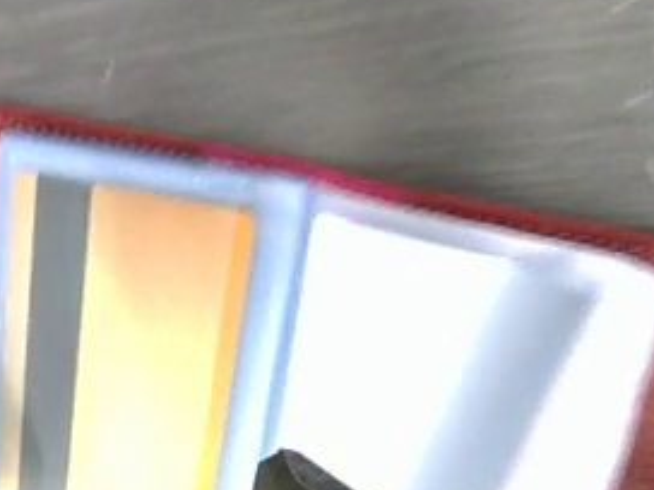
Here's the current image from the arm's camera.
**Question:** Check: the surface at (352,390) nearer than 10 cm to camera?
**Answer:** no

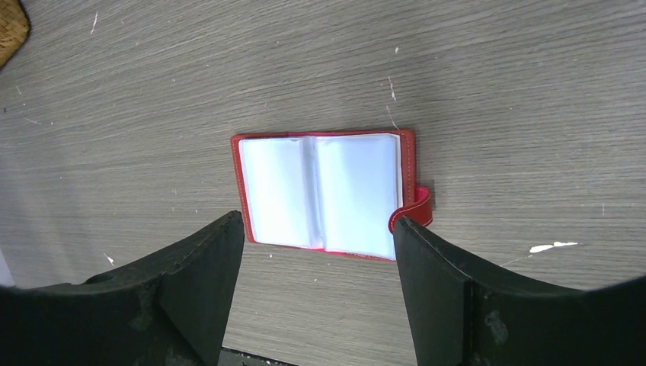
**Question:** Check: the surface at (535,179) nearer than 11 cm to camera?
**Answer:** no

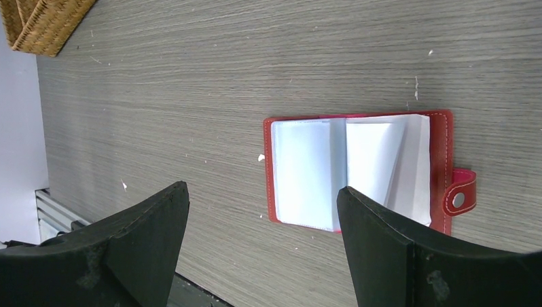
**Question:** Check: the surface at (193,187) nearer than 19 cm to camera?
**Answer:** no

